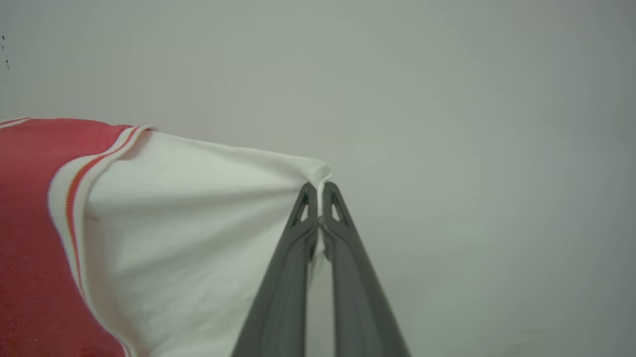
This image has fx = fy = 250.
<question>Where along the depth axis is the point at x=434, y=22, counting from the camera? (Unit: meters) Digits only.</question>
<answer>0.270</answer>
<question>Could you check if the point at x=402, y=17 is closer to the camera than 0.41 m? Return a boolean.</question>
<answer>True</answer>
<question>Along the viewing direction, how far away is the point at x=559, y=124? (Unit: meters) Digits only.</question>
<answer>0.304</answer>
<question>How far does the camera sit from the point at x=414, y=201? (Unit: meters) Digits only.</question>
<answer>0.306</answer>
